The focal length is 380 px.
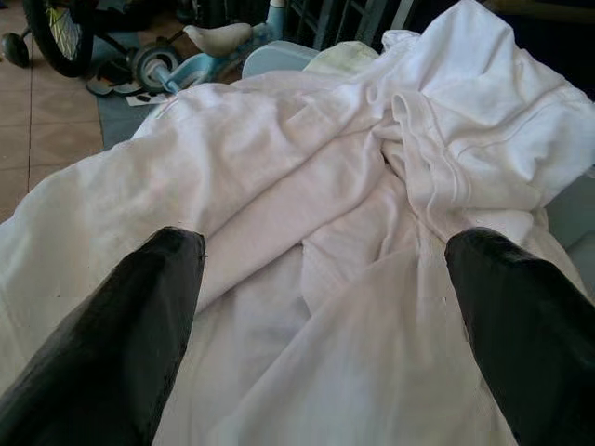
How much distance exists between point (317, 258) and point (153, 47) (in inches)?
48.71

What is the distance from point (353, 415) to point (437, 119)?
0.170m

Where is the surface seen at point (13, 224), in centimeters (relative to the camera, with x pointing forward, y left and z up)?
(15.8, 12.1, -0.2)

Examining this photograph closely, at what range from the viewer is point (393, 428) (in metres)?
0.119

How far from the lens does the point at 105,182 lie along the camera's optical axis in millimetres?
179

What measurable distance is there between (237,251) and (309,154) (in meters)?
0.071

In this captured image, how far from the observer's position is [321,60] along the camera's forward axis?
12.97 inches

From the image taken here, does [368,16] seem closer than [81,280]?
No

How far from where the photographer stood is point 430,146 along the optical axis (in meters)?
0.210

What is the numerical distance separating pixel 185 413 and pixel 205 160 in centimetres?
11.5

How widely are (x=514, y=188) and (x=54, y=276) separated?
219mm

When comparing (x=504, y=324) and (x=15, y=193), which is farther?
(x=15, y=193)

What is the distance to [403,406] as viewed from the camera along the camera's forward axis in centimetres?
12.4

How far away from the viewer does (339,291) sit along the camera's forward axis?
14.9 cm

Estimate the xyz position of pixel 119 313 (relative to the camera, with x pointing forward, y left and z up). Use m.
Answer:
(0.061, 0.029, -0.015)

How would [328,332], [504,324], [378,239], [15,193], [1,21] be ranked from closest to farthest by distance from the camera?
[504,324] → [328,332] → [378,239] → [15,193] → [1,21]

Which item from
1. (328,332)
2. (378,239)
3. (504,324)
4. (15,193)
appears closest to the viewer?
(504,324)

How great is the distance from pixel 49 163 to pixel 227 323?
1079 millimetres

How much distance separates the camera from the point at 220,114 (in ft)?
0.704

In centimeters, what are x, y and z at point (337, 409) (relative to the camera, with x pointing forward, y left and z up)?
(12.4, -1.3, -6.3)

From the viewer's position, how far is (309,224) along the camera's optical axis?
18.0cm

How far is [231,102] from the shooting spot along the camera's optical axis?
22.6 centimetres

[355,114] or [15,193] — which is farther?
[15,193]
